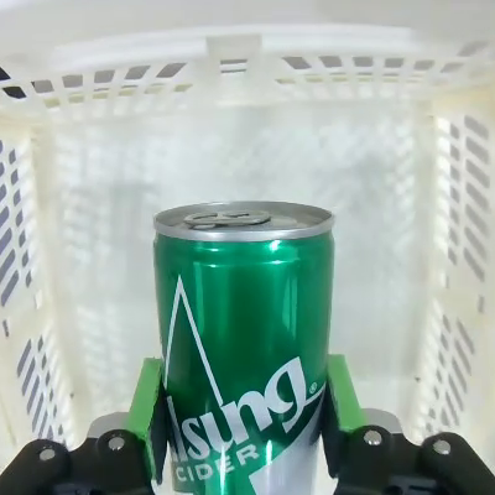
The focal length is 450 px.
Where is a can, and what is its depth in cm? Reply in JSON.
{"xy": [244, 269], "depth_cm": 10.8}
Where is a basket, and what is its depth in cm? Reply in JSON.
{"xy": [3, 151], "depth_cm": 20.7}
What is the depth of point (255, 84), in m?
0.183
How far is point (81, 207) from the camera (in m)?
0.258
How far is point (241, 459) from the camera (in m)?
0.116
